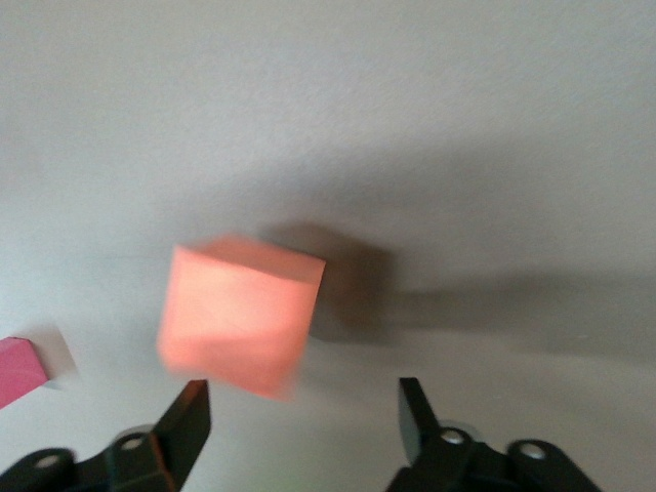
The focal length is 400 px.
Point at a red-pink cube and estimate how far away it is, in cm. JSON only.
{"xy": [22, 371], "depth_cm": 33.9}
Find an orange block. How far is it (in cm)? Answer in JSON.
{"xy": [242, 294], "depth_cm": 15.9}
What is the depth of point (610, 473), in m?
0.190
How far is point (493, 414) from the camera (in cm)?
20.8
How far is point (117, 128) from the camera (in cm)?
24.6
